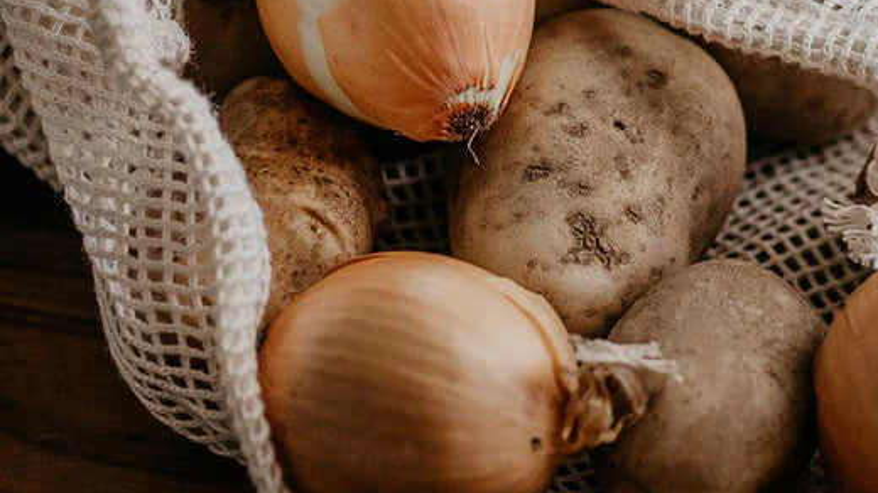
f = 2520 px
Question: how far away is the onion at (431, 392) from the camera in this shot
(Unit: meters)
Answer: Around 0.576 m

Question: how far away is the spot at (797, 151) from the camera in this shot
(Unit: meters)
Answer: Around 0.738 m

Question: how far away is the spot at (112, 174) from the camera in this shot
(Unit: meters)
Answer: Around 0.627 m

Question: how far away is the spot at (873, 357) from the camera in this shot
(Unit: meters)
Answer: Around 0.588 m

